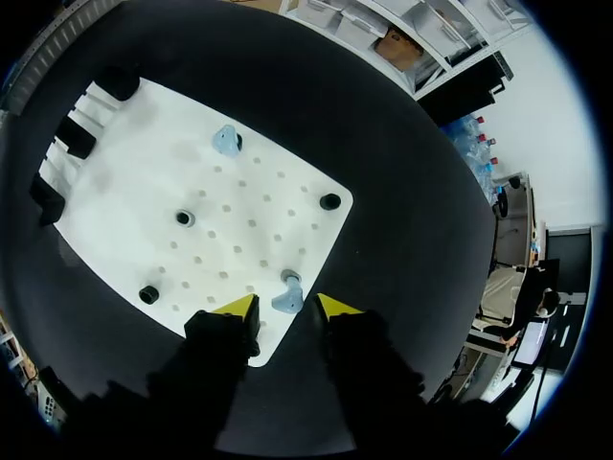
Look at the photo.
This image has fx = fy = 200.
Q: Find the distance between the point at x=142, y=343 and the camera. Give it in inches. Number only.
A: 4.2
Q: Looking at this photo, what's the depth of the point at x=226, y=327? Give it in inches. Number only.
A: 2.9
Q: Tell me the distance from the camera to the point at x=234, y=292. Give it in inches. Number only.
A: 5.0
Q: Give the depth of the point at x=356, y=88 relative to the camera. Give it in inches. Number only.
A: 6.8
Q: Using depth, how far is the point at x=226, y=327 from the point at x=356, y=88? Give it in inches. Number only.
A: 9.1
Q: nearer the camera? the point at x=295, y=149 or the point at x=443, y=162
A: point at x=295, y=149
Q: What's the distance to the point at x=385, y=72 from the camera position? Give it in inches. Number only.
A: 39.6
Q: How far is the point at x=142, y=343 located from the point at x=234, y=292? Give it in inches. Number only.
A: 3.9
